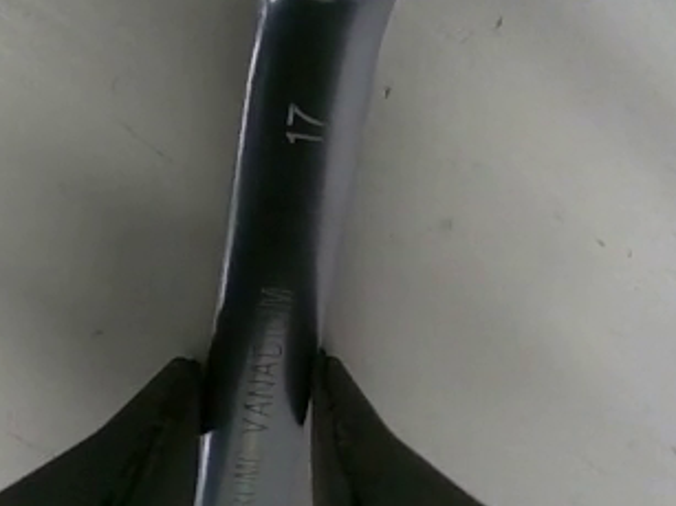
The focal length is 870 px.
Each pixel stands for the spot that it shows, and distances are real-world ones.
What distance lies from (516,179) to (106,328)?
2.67 inches

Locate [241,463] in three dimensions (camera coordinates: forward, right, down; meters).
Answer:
(0.138, -0.016, 0.034)

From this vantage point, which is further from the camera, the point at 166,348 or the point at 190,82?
the point at 166,348

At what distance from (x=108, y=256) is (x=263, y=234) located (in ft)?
0.085

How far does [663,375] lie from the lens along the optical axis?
5.77 inches

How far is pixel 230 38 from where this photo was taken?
0.374 ft

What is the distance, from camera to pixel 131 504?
0.085 metres

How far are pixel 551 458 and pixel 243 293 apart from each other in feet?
0.221

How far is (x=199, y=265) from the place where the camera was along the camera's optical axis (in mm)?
132

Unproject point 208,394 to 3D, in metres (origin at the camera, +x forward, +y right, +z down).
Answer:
(0.136, -0.021, 0.023)

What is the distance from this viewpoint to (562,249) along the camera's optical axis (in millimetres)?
133

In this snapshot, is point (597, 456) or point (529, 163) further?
point (597, 456)

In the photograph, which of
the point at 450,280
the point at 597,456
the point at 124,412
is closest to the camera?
the point at 124,412

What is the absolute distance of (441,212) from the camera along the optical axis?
128mm

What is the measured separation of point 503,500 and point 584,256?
5.4 centimetres

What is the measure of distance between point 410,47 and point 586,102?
0.026 metres

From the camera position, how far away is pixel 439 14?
113 millimetres

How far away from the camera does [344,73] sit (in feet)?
0.365

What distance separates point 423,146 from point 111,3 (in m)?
0.046

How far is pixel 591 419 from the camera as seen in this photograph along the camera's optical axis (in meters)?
0.151

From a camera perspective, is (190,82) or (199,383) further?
(199,383)

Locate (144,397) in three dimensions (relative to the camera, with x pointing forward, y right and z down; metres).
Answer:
(0.120, -0.027, 0.020)

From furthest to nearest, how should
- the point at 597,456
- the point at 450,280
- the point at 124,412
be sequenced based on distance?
1. the point at 597,456
2. the point at 450,280
3. the point at 124,412
